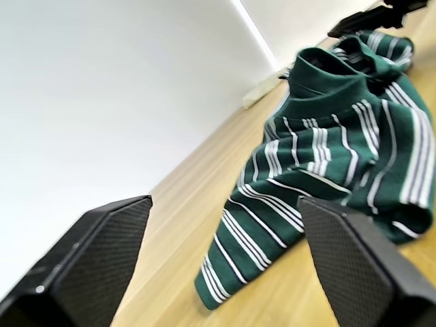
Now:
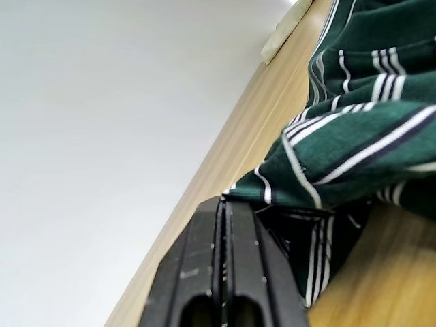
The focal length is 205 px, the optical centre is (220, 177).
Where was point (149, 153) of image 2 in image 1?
[140, 160]
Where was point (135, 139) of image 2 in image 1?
[131, 145]
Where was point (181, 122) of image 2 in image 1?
[175, 141]
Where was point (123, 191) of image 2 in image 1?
[107, 188]
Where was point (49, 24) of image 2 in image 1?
[87, 34]
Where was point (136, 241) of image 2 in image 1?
hidden
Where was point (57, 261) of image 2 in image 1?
[24, 238]
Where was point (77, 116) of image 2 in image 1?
[87, 113]
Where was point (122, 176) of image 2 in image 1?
[110, 173]
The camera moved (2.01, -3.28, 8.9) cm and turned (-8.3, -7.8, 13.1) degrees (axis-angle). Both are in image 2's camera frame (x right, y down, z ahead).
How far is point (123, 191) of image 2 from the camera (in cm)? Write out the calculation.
In image 1: (107, 188)
Lens distortion: small
With the camera's turn undone = (107, 188) rotated by (8.3, 7.8, -13.1) degrees = (143, 179)
Shift in x = 143 − 123 = 20 px
Pixels from centre = 143 − 220 = -77 px
Depth = (focal length × move right − pixels from centre × move ahead) / shift = (205 × 2.01 − (-77) × 8.9) / 20 = (412.05 − (-685.3)) / 20 = 1097.35 / 20 = 54.9 cm
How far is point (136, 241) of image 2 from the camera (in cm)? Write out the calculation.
In image 1: hidden, so can't triangulate
Estimated depth ≈ 57.3 cm
